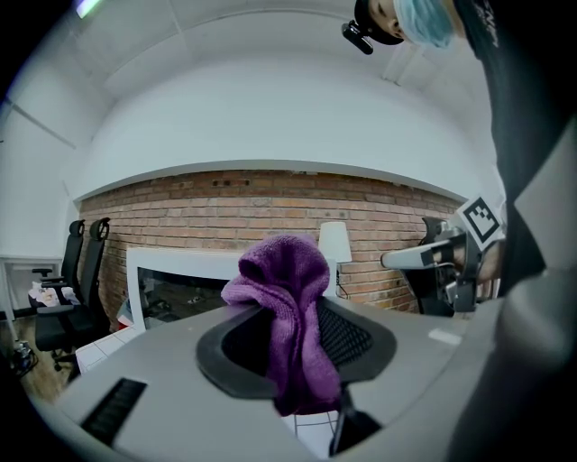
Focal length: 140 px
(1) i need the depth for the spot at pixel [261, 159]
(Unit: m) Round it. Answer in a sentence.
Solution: The distance between the lens and the spot at pixel [261, 159] is 0.60 m.
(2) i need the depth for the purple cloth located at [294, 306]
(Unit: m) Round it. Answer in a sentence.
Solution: The distance between the lens and the purple cloth located at [294, 306] is 0.09 m.
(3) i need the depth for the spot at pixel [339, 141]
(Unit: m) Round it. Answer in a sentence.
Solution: The distance between the lens and the spot at pixel [339, 141] is 0.64 m.
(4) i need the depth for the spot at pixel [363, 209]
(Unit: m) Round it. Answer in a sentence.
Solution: The distance between the lens and the spot at pixel [363, 209] is 0.75 m.
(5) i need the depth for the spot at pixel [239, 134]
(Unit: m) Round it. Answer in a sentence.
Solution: The distance between the lens and the spot at pixel [239, 134] is 0.61 m.
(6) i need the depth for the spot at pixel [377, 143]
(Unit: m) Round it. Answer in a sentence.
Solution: The distance between the lens and the spot at pixel [377, 143] is 0.66 m.
